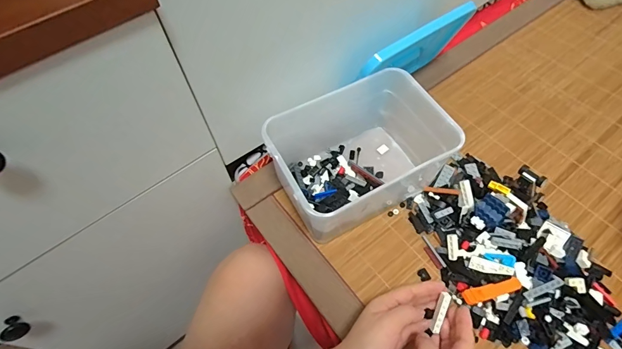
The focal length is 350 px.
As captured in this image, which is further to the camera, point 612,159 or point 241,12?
point 612,159

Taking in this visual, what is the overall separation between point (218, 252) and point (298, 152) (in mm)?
234

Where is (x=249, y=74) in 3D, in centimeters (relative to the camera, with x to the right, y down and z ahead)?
(-7.7, -12.5, 43.8)

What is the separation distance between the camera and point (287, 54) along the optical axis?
1.541 feet

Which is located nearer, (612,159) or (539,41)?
(612,159)

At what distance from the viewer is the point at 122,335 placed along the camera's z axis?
56.7cm

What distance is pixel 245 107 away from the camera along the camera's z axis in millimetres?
467

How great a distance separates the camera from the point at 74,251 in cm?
42.5

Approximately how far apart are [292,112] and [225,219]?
22.7 cm

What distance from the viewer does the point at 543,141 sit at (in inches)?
22.02

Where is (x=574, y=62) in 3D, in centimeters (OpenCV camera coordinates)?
(48.9, -20.8, 65.5)

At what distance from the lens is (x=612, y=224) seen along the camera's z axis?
1.581 feet

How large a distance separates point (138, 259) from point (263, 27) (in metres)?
0.368

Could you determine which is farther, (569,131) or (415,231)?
(569,131)

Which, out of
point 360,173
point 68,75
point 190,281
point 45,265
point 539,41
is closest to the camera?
point 68,75

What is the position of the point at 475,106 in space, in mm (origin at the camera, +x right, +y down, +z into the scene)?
(281, -116, 602)

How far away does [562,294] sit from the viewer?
41.5cm

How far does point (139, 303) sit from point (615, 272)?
674 mm

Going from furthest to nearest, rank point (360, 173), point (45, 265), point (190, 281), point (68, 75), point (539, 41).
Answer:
point (539, 41) → point (190, 281) → point (360, 173) → point (45, 265) → point (68, 75)

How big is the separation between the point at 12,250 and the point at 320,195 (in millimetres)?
342

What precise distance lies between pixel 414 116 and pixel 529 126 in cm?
22.4

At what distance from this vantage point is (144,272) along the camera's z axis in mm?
535

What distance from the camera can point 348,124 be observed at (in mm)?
544
